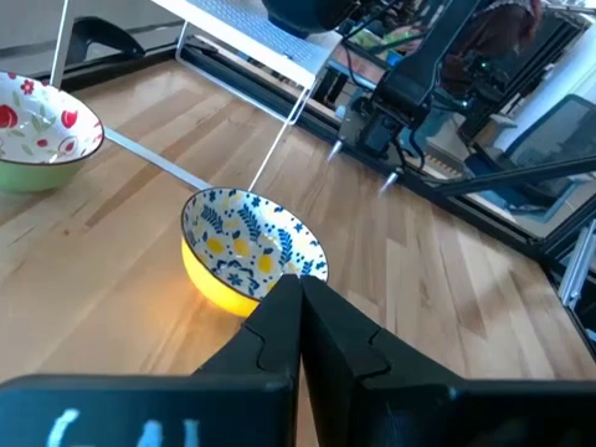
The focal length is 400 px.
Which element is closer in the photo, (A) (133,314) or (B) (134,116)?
(A) (133,314)

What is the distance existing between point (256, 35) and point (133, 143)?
0.171 metres

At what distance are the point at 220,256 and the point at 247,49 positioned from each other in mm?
176

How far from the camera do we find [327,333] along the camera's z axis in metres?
0.076

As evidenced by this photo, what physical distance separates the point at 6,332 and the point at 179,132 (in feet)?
1.045

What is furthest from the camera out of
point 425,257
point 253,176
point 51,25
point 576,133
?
point 576,133

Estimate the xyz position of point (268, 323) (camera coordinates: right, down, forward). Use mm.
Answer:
(-6, 19, 74)

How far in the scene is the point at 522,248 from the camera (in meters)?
0.737

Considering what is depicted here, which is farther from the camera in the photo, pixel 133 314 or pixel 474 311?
pixel 474 311

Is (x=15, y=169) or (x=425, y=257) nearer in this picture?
(x=15, y=169)

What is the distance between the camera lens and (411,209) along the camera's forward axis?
0.654 m

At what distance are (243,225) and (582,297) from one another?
683 mm

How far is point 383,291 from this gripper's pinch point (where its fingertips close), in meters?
0.340

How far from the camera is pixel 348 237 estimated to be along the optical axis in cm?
48.5

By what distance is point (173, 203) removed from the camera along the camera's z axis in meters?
0.373

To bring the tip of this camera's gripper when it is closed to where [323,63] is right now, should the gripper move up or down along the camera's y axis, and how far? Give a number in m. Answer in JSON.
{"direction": "up", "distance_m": 0.177}

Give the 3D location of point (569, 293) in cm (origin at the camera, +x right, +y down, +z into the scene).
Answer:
(42.3, 11.0, 65.7)

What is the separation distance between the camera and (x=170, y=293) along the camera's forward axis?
0.293 m

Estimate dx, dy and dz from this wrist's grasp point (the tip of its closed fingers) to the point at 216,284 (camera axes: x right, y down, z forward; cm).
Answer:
(-5.4, 1.9, 14.3)

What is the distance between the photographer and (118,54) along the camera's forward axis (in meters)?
0.521

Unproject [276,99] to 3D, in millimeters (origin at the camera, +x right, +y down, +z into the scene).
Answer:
(-38, -209, 684)

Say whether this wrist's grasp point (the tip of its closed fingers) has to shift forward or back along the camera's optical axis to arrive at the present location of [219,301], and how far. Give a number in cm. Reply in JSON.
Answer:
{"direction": "forward", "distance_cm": 15.9}

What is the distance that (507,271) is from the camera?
2.124 feet

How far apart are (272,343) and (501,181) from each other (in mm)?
719

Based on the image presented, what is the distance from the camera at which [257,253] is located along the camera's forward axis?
350 millimetres

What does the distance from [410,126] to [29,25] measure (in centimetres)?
270.9

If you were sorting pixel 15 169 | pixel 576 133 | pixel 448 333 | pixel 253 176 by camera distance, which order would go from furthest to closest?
pixel 576 133 → pixel 253 176 → pixel 448 333 → pixel 15 169
